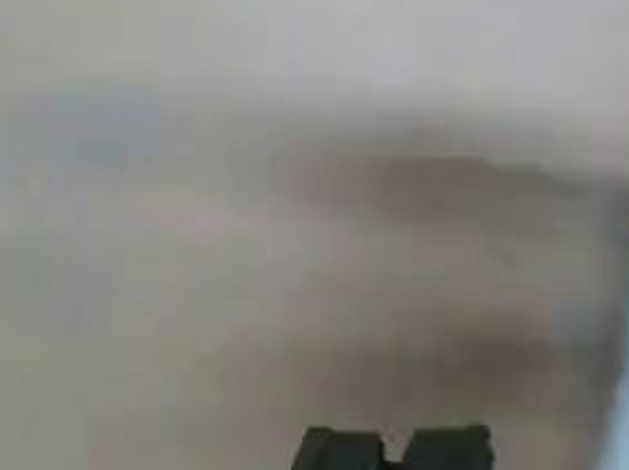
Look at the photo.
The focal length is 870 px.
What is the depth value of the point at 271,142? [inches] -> Close to 11.8 in.
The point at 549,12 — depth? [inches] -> 10.9 in, roughly.
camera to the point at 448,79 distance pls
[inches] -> 11.3 in or so.
